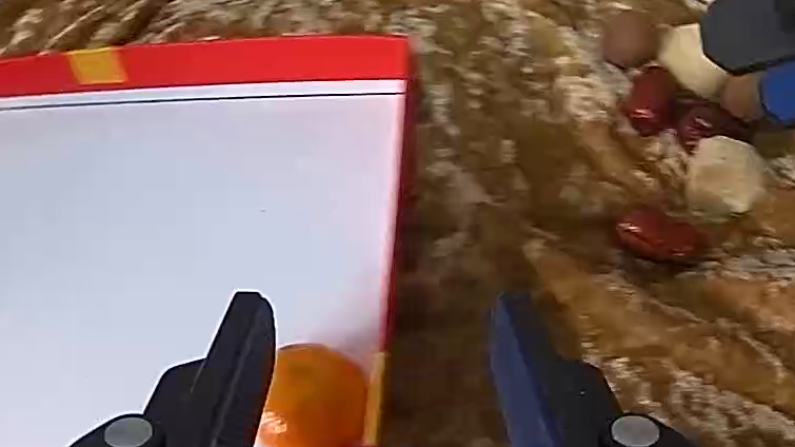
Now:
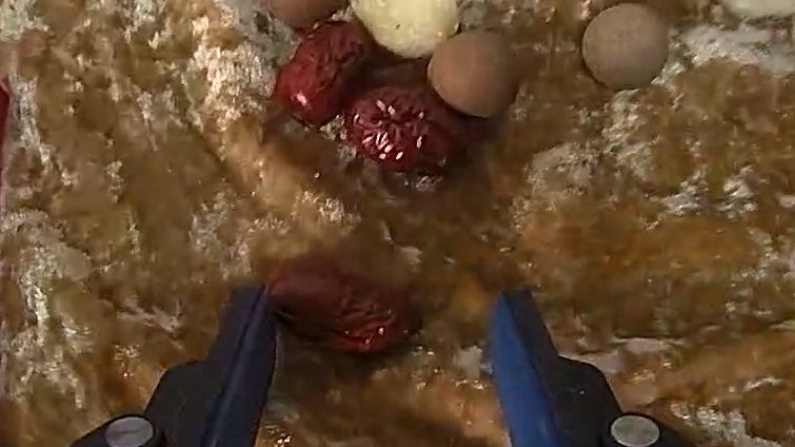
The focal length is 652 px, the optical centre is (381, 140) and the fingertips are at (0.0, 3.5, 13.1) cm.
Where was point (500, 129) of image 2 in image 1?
[756, 141]
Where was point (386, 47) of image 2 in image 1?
[686, 87]
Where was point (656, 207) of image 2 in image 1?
out of view
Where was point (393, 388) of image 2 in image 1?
[692, 282]
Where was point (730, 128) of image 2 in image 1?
out of view
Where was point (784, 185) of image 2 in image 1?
out of view
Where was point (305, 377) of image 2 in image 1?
[637, 275]
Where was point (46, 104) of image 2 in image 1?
[453, 100]
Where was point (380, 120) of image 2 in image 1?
[697, 128]
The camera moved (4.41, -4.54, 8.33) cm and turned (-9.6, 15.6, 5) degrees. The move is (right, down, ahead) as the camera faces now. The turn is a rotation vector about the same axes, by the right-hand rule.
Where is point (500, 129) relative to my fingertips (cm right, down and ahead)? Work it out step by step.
In image 1: (756, 141)
Lens distortion: large, but it mostly cancels out here
Corrected for the turn = (756, 141) rotated by (9.6, -15.6, -5) degrees = (546, 13)
Shift in y = 13 - 129 = -116 px
Pixels from centre = 13 - 140 = -127 px
Depth = (focal length * move down - pixels from centre * move ahead) / shift = (652 * (-4.54) - (-127) * 8.33) / (-116) = (-2960.08 - (-1057.91)) / (-116) = -1902.17 / (-116) = 16.4 cm
Right of the camera = (x - centre x) * depth / focal length = (500 - 381) * 16.4 / 652 = 3.0 cm
Down from the camera = (y - centre y) * depth / focal length = (129 - 140) * 16.4 / 652 = -0.3 cm
From the fingertips = (right, down, depth) - fingertips = (3.0, -0.3, 16.4) - (0.0, 3.5, 13.1) = (3.0, -3.8, 3.3) cm
Between the fingers? no
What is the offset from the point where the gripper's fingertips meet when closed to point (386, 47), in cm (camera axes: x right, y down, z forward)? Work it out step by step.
In image 1: (686, 87)
Lens distortion: too large to triangulate
Depth by eye: about 15.9 cm
Right of the camera = (x - centre x) * depth / focal length = (386 - 381) * 15.9 / 652 = 0.1 cm
Down from the camera = (y - centre y) * depth / focal length = (47 - 140) * 15.9 / 652 = -2.3 cm
From the fingertips = (right, down, depth) - fingertips = (0.1, -2.3, 15.9) - (0.0, 3.5, 13.1) = (0.1, -5.8, 2.8) cm
Between the fingers? no
